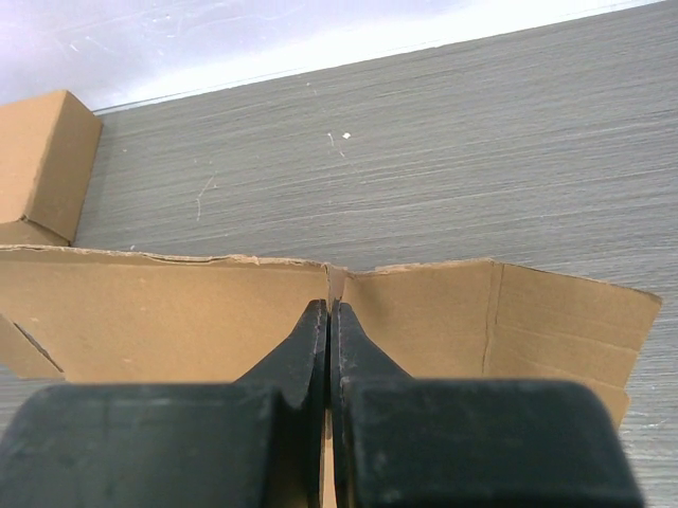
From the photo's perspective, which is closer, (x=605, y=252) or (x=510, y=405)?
(x=510, y=405)

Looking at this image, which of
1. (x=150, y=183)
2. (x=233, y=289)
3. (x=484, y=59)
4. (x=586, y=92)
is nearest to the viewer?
(x=233, y=289)

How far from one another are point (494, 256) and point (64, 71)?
564 millimetres

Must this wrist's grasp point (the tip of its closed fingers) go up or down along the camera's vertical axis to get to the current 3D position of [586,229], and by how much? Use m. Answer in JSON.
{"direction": "up", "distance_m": 0.043}

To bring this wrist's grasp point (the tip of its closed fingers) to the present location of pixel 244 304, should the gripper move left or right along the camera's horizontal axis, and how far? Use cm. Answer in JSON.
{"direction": "left", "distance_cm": 4.4}

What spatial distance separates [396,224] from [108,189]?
1.144 ft

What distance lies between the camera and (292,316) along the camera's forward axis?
0.210 meters

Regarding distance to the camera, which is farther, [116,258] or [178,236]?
[178,236]

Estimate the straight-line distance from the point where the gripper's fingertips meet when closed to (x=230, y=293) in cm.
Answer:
8.2

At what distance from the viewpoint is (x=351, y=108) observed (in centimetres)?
45.5

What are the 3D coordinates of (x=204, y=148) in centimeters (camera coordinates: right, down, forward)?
(-14.9, -12.8, 48.3)

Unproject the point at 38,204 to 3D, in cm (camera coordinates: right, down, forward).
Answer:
(-31.1, -5.7, 43.4)

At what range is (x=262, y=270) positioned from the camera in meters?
0.197

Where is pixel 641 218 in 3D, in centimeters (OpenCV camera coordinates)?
(25.1, -3.3, 33.5)

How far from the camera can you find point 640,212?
338mm

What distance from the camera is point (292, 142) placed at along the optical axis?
0.455m

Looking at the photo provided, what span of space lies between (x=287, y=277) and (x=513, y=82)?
13.97 inches

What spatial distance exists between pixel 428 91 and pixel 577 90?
14.2 cm

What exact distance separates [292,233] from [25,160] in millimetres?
318

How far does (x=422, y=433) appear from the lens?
0.032 m

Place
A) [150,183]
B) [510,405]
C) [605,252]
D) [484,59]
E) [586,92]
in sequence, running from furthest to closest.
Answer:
[150,183] → [484,59] → [586,92] → [605,252] → [510,405]

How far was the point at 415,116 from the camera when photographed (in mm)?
429

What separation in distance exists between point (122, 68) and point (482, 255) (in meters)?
0.489

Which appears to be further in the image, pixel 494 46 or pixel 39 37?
pixel 39 37

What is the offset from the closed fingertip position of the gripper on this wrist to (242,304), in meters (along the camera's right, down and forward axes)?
(-0.045, 0.006, 0.067)

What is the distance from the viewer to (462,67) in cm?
44.1

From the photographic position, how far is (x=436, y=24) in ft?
1.515
